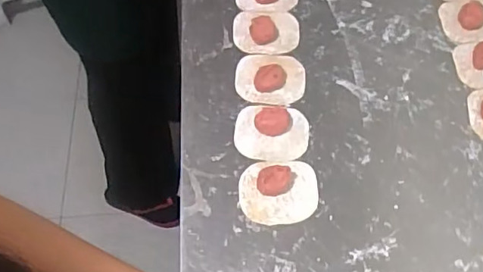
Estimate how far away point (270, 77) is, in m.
0.636
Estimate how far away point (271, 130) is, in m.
0.598
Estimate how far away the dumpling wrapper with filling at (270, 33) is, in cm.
68.1
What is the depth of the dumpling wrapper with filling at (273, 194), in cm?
56.3
